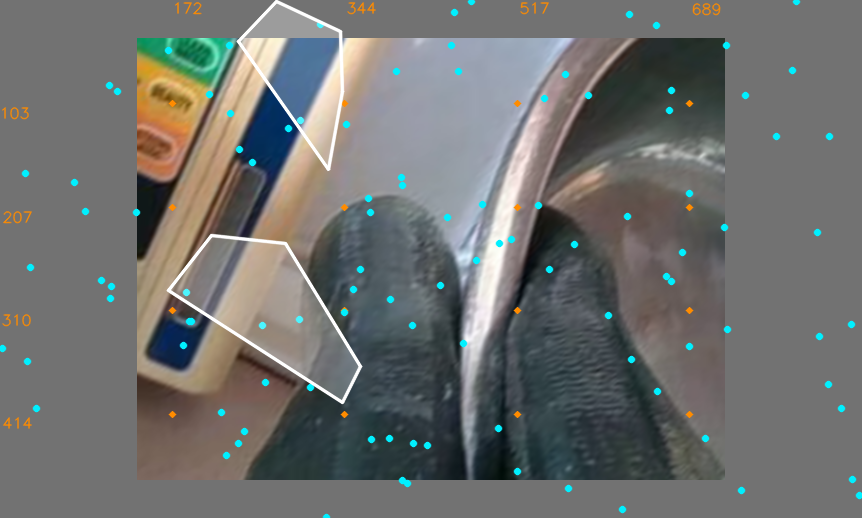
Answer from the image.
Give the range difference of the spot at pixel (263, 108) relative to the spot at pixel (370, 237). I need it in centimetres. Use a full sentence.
The depth gap between the spot at pixel (370, 237) and the farther spot at pixel (263, 108) is 22.3 cm.
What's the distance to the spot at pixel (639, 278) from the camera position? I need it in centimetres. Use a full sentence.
The camera is separated from the spot at pixel (639, 278) by 15.4 cm.
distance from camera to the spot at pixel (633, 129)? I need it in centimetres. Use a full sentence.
The spot at pixel (633, 129) is at a depth of 15.3 cm.
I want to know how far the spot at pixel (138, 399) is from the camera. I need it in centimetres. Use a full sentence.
The spot at pixel (138, 399) lies at roughly 37.0 cm from the camera.
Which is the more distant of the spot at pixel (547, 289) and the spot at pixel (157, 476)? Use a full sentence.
Between the spot at pixel (157, 476) and the spot at pixel (547, 289), the one that lies farther from the camera is the spot at pixel (157, 476).
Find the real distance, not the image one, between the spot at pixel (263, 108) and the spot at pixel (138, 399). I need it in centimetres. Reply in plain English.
Straight-line distance, the spot at pixel (263, 108) to the spot at pixel (138, 399): 14.3 cm.
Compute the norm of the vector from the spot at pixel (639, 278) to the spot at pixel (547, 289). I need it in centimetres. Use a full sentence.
In the real scene, the spot at pixel (639, 278) and the spot at pixel (547, 289) are separated by 7.9 cm, point to point.
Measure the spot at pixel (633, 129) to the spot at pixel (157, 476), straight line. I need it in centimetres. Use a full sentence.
The spot at pixel (633, 129) and the spot at pixel (157, 476) are 25.1 cm apart.
